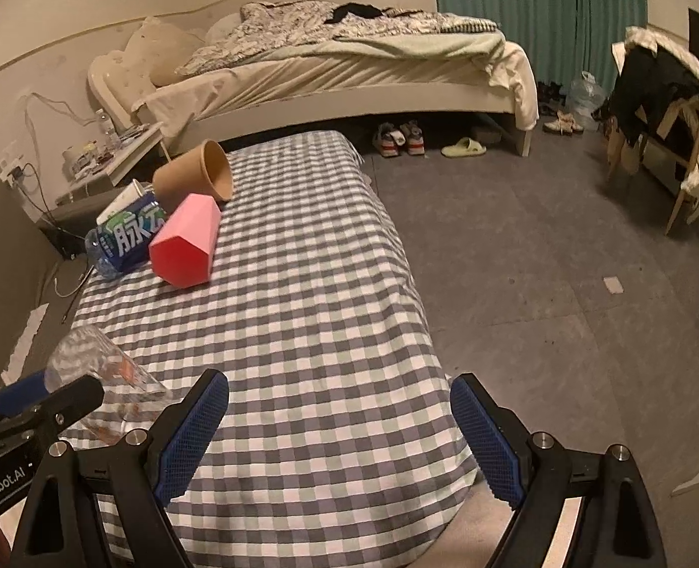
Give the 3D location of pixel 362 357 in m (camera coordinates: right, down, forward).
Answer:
(0.009, 0.052, 0.217)

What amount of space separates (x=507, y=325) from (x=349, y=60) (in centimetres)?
117.7

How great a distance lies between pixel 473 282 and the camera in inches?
35.05

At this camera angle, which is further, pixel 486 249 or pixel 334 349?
pixel 486 249

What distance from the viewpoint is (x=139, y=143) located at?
96.7cm

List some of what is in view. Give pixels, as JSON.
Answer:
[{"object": "cup", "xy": [98, 369]}]

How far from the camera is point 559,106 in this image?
196.1 cm

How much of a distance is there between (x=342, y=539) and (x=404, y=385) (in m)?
0.11

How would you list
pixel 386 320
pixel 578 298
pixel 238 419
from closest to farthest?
pixel 238 419 < pixel 386 320 < pixel 578 298

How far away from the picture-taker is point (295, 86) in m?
1.14

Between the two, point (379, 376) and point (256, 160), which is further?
point (256, 160)

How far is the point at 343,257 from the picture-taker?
28.4 centimetres

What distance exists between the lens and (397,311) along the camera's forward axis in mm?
233

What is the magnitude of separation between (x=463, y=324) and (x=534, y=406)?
11.85 inches

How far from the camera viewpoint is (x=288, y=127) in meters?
1.45

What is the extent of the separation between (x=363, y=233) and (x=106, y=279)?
335 millimetres

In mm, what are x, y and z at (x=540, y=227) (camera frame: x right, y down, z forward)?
(733, -220, 1016)

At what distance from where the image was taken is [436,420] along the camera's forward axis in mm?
179
